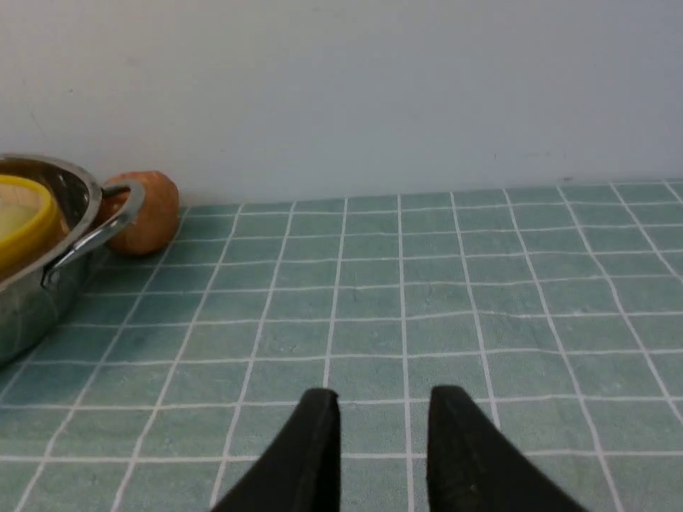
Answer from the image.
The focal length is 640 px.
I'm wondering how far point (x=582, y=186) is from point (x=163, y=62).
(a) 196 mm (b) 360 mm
(b) 360 mm
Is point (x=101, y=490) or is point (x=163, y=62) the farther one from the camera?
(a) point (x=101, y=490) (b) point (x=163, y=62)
(b) point (x=163, y=62)
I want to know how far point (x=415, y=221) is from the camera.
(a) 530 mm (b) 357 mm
(a) 530 mm
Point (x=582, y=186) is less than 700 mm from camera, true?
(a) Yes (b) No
(a) Yes
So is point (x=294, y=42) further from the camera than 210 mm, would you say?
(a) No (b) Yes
(b) Yes
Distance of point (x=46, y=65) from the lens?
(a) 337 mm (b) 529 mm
(b) 529 mm
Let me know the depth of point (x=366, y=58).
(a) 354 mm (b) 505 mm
(b) 505 mm
